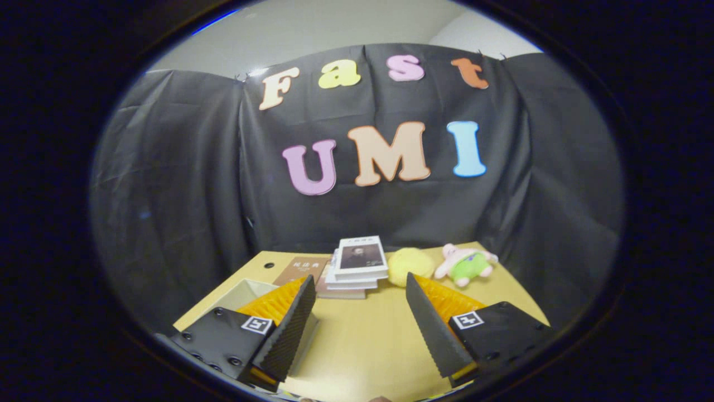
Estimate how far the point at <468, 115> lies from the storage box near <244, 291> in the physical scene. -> Around 123.0 cm.
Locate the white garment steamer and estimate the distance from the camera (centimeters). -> Not in frame.
